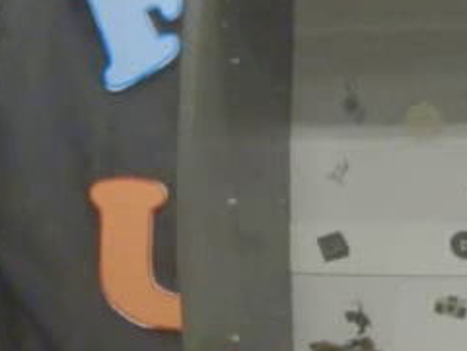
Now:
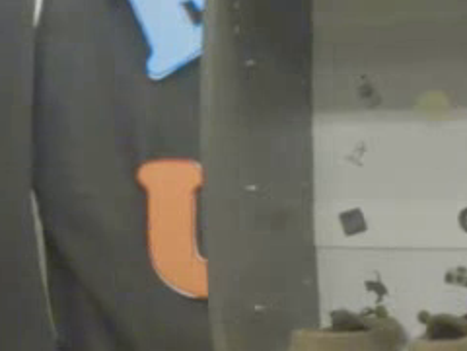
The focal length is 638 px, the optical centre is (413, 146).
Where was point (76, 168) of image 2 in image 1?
[23, 184]
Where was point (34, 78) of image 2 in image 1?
out of view
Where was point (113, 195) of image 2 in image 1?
[63, 215]
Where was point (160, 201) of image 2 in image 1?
[114, 223]
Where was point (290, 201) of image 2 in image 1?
[263, 224]
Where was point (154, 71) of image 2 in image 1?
[113, 82]
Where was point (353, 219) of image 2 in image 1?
[333, 243]
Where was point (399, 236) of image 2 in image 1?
[385, 262]
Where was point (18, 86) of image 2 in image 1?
out of view
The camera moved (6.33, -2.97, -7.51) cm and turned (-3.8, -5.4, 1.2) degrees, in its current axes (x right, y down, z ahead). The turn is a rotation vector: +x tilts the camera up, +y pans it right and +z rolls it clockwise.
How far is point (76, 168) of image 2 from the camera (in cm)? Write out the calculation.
Match in image 1: (23, 184)
Lens distortion: too large to triangulate
Depth ≈ 122.6 cm
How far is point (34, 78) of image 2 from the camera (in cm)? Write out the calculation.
Match in image 1: out of view, so can't triangulate
Depth ≈ 124.8 cm
